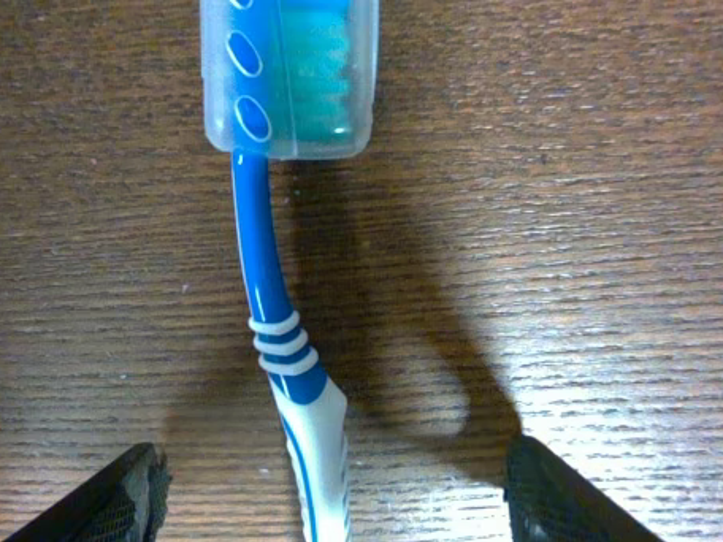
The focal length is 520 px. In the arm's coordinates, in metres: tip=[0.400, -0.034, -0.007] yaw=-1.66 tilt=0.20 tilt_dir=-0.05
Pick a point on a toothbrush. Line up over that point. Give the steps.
Toothbrush: at (279, 339)
Going straight down, the gripper lands at: (313, 472)
Offset right in the image ≈ -0.006 m
Offset up in the image ≈ 0.029 m
Image right, in the arm's axes = (cos(yaw), sin(yaw)) = (cos(-1.66), sin(-1.66)) = (-0.089, -0.996)
Image up, in the arm's axes = (-sin(yaw), cos(yaw)) = (0.996, -0.089)
Move = offset right · image right + offset up · image up = -0.006 · (-0.089, -0.996) + 0.029 · (0.996, -0.089) = (0.029, 0.003) m
Goal = tip + move = (0.400, -0.034) + (0.029, 0.003) = (0.429, -0.031) m
Distance to move = √(0.029² + 0.003²) = 0.029 m
Already lined up (within 0.02 m)? 0.029 ≥ 0.02, so no
